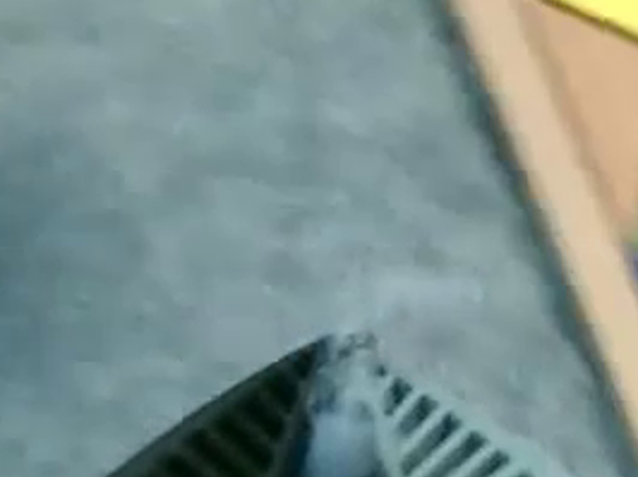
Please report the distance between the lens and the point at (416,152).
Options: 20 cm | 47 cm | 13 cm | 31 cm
20 cm
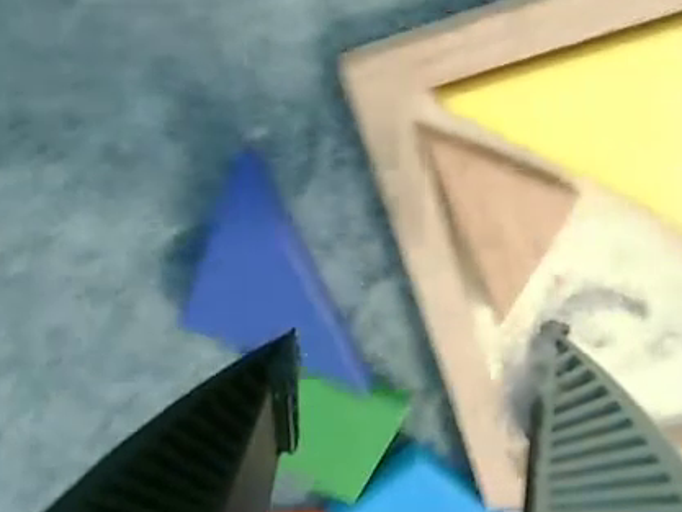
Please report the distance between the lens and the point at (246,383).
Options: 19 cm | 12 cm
12 cm
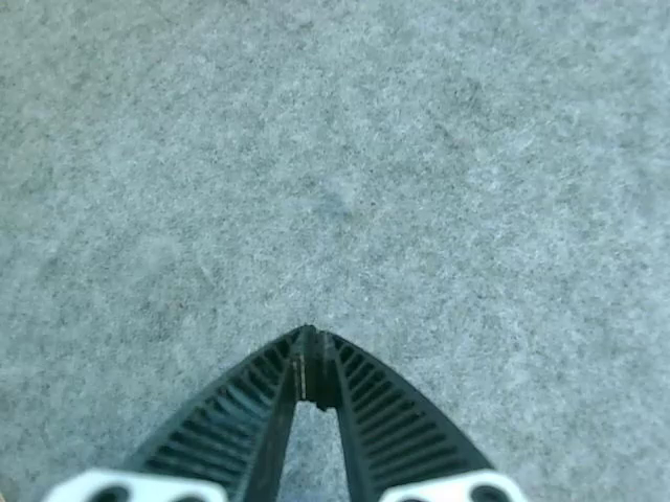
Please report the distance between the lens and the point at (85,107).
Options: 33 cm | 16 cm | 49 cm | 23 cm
23 cm
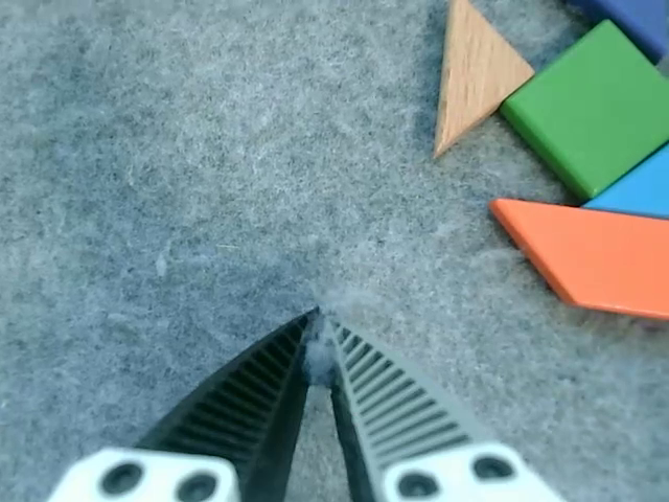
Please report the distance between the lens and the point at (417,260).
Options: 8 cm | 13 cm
13 cm
